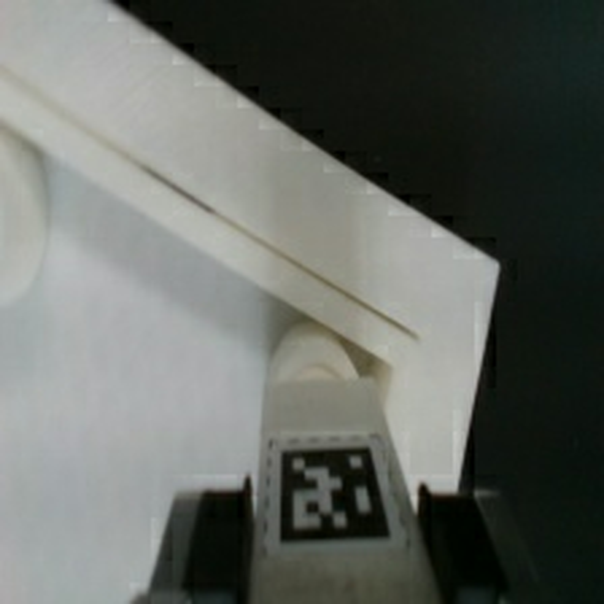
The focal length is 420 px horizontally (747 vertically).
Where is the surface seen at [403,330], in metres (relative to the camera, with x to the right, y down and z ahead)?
(0.030, 0.006, 0.132)

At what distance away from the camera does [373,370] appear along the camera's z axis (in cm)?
13.7

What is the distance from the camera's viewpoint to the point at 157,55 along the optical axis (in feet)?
0.406

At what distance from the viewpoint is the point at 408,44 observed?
6.12 inches

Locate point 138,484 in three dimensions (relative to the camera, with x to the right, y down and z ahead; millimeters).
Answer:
(-61, 38, 155)

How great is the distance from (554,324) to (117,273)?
0.162 metres

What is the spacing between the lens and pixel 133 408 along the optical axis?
0.503 feet

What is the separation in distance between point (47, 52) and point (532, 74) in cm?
16.2

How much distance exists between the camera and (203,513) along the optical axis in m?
0.077

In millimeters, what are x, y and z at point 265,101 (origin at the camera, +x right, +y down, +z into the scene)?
(-15, -40, 153)

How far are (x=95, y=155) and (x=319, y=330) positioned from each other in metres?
0.073

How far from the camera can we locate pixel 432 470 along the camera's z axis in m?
0.135

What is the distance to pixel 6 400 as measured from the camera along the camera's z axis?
0.493ft

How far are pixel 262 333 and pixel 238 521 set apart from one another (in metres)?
0.080

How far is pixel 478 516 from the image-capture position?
0.252 feet

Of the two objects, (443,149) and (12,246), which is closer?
(12,246)

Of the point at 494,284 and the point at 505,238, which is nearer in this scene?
the point at 494,284

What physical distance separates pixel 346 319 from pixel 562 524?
4.18 inches

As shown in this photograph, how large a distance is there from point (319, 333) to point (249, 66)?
0.061 m

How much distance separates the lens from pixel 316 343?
0.134 meters

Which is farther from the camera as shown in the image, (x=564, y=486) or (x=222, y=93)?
(x=564, y=486)
